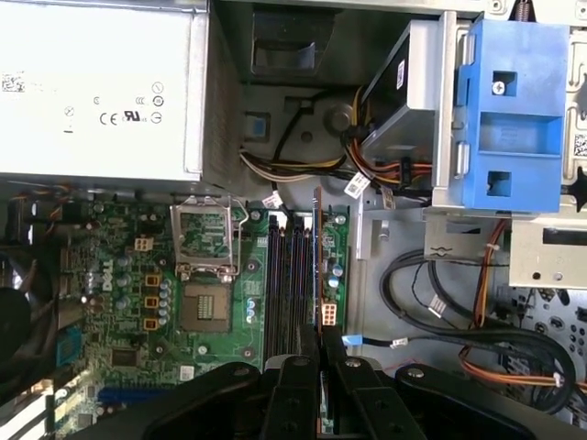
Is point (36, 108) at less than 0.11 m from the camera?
no

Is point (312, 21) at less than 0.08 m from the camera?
no

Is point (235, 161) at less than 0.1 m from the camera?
no

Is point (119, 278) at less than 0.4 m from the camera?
yes

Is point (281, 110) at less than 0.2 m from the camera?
no

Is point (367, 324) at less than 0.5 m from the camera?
yes

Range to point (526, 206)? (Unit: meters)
0.155 m

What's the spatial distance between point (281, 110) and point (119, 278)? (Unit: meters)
0.198 m

